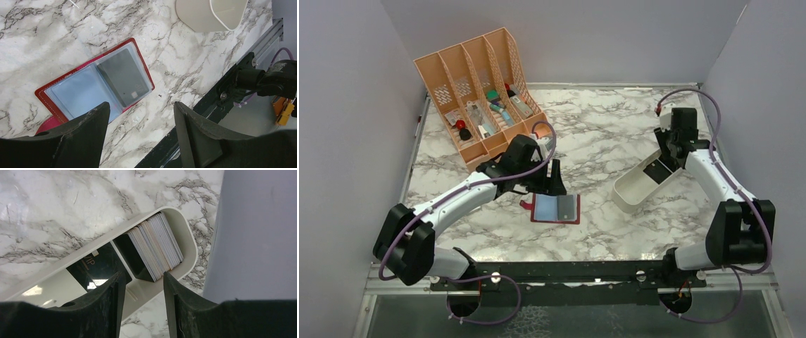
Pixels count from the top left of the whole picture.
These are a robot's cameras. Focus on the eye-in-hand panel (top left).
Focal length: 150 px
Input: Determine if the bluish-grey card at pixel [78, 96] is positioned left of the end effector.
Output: Yep.
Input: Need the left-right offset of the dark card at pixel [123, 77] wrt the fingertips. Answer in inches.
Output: 1.3in left.
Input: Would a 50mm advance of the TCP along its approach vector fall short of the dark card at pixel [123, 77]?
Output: Yep.
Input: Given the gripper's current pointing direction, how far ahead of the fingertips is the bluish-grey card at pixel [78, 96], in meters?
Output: 0.043m.
